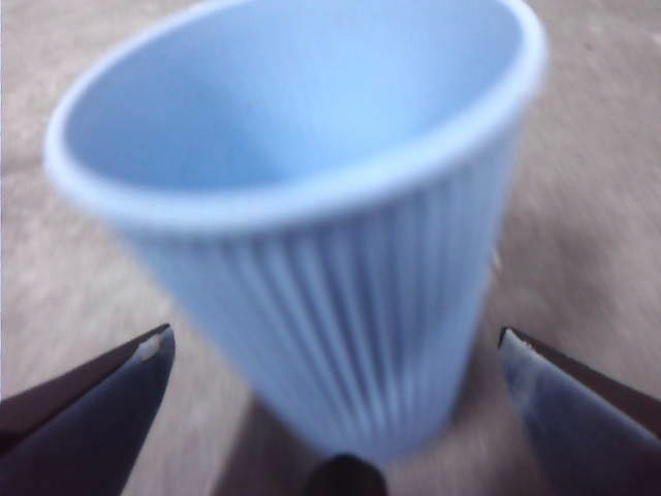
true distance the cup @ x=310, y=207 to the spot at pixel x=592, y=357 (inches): 5.1
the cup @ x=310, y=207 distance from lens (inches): 2.1
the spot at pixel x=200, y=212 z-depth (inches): 2.1
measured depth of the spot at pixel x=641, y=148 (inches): 8.3
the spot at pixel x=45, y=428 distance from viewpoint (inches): 3.1
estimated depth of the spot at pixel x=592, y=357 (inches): 5.7
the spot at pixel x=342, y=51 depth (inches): 4.4
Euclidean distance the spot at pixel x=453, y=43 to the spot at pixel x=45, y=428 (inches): 4.1
